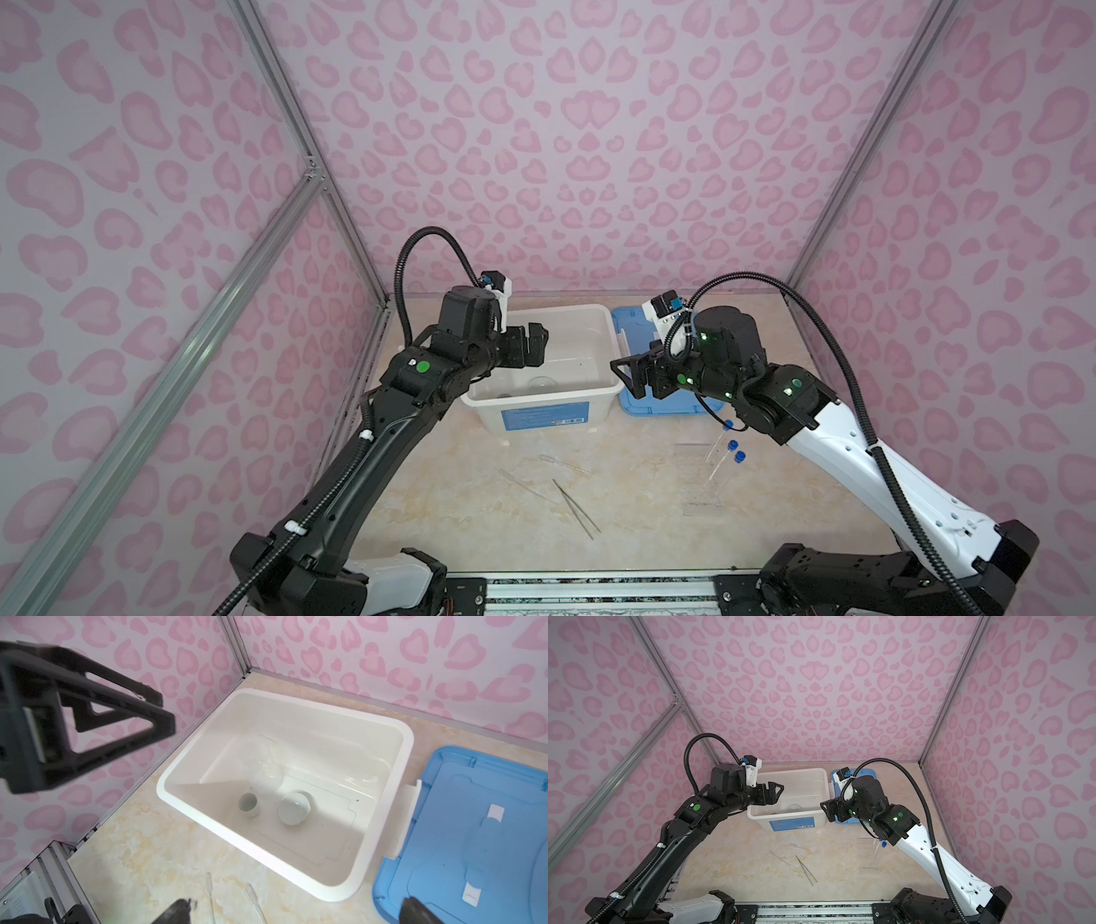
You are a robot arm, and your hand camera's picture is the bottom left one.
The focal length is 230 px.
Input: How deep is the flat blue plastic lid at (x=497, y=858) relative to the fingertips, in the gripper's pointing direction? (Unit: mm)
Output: About 192 millimetres.
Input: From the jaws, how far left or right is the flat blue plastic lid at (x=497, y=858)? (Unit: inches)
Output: 12 inches to the right, roughly.
